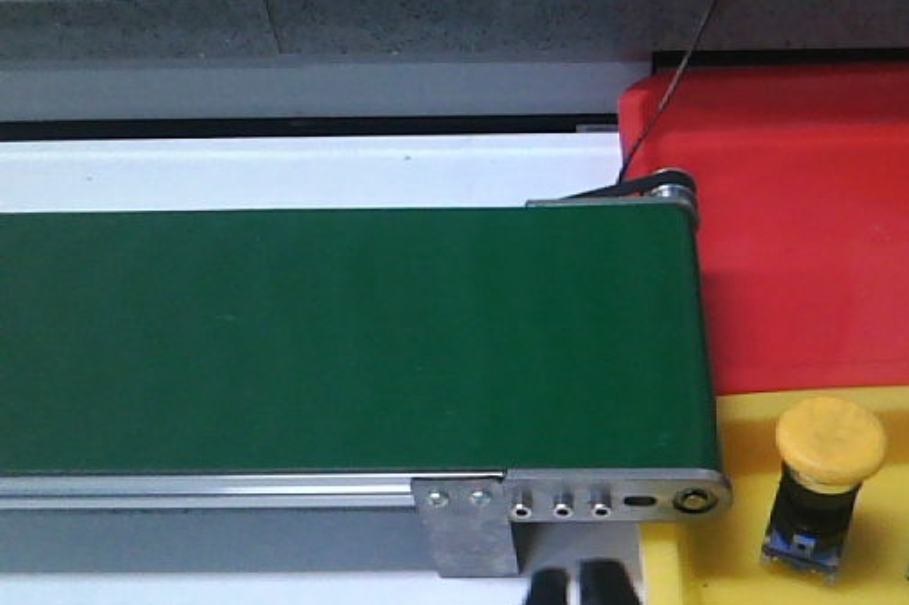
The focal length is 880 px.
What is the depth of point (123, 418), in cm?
33.5
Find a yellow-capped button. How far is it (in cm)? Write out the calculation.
Location: (830, 440)
Edges: (776, 428), (883, 454)
Size in the image = √((883 − 776)² + (454 − 428)²) = 110 px
True size ≈ 3.6 cm
Distance from the camera = focal length × true size ÷ size in the image = 880 × 3.6 ÷ 110 = 28.8 cm
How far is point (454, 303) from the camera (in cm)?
36.9
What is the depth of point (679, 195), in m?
0.412
